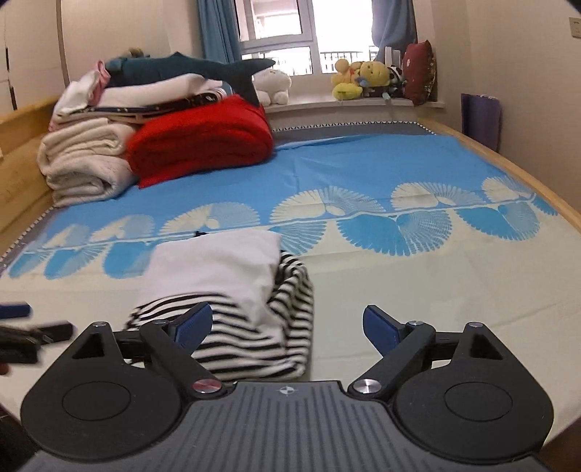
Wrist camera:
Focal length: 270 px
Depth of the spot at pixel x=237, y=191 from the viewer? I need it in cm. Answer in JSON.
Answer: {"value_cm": 80.4}
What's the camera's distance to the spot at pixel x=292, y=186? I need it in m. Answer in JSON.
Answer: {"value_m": 0.774}
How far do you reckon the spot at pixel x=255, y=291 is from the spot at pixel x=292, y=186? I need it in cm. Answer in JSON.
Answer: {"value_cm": 48.7}
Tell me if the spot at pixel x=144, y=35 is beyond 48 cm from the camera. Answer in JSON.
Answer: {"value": true}
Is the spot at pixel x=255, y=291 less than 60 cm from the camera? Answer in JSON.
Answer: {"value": true}
